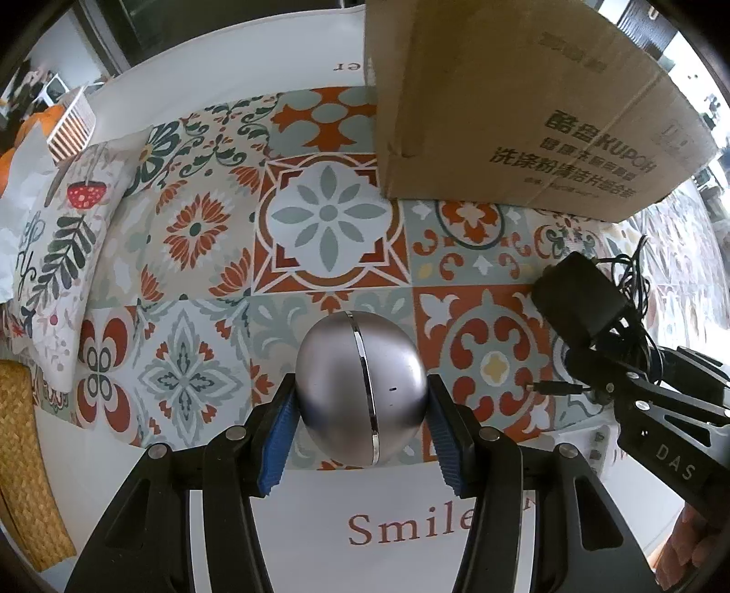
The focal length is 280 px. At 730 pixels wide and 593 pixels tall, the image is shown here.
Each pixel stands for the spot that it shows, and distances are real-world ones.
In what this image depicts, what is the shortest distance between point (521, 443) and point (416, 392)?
4.10 inches

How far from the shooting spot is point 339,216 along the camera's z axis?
16.3 centimetres

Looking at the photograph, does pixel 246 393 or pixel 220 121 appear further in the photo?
pixel 220 121

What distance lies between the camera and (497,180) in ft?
0.449

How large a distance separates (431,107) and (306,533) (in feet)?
0.738

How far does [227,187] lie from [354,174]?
89 mm

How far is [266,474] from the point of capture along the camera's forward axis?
0.209 feet

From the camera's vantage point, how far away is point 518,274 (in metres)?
0.160

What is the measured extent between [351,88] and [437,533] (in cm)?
34.2

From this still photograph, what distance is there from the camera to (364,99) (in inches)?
7.35

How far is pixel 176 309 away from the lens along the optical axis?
0.488 ft

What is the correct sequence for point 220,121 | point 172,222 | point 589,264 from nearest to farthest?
1. point 589,264
2. point 172,222
3. point 220,121

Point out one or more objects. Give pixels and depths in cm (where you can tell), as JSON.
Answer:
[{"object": "woven straw mat", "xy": [28, 465]}, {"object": "patterned tile-print mat", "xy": [329, 219], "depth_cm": 16.2}, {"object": "leaf-print cushion", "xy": [55, 256]}]

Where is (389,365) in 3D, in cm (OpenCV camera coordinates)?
(1.0, 1.9, 9.6)

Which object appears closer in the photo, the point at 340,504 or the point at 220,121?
the point at 340,504

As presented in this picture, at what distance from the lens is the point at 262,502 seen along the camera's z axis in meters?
0.129

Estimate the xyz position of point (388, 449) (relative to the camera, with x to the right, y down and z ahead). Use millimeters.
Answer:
(10, 52, 96)

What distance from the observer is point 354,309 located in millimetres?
152
